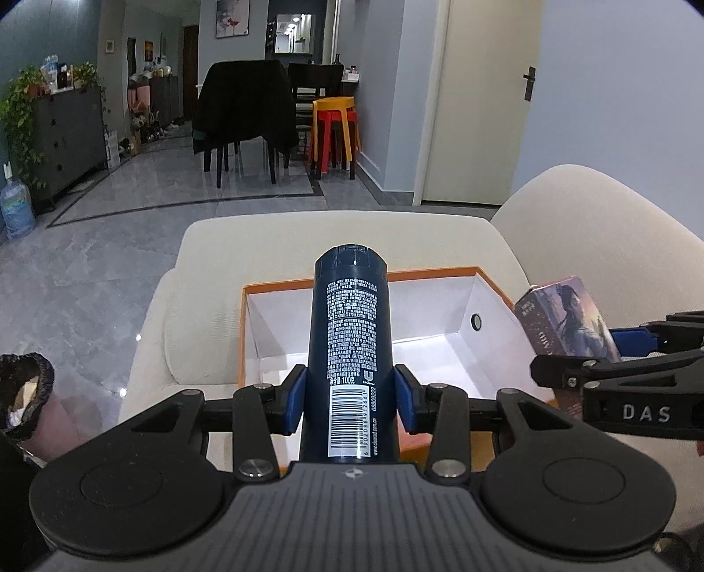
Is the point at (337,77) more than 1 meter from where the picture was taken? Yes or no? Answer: yes
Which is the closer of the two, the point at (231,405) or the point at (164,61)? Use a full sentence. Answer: Measured from the camera, the closer of the point at (231,405) and the point at (164,61) is the point at (231,405).
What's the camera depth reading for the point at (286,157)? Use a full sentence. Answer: The range from the camera to the point at (286,157) is 2.48 meters.
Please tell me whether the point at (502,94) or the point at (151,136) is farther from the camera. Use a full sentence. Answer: For the point at (502,94) versus the point at (151,136), the deeper object is the point at (151,136).
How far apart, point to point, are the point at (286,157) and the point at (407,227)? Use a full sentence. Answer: Taking depth into account, the point at (286,157) and the point at (407,227) are 2.29 meters apart.
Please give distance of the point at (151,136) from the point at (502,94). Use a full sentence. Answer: From the point at (151,136) to the point at (502,94) it is 4.33 meters.
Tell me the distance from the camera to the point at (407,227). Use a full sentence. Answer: The point at (407,227) appears at a camera distance of 0.55 meters.
